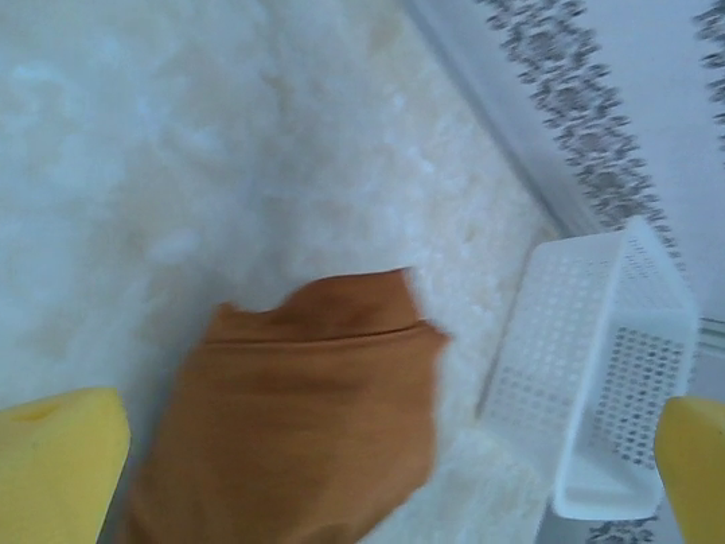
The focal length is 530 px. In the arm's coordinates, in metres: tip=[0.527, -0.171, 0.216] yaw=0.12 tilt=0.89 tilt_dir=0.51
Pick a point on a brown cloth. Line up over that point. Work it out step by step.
Brown cloth: pixel (296, 432)
Spot straight below the gripper: (37, 255)
Error right in the image: about 0.035 m
Error up in the image: about -0.046 m
Image right, in the arm's axes = (cos(yaw), sin(yaw)) = (cos(0.12), sin(0.12)) = (0.993, 0.120)
Image up, in the arm's axes = (-sin(yaw), cos(yaw)) = (-0.120, 0.993)
Move = error right * image right + error up * image up = 0.035 * (0.993, 0.120) + (-0.046) * (-0.120, 0.993) = (0.040, -0.041) m
New position = tip + move = (0.527, -0.171) + (0.040, -0.041) = (0.567, -0.212) m
Distance to move = sqrt(0.040^2 + (-0.041)^2) = 0.057 m
Lined up to begin with (within 0.02 m)? 0.057 >= 0.02, so no
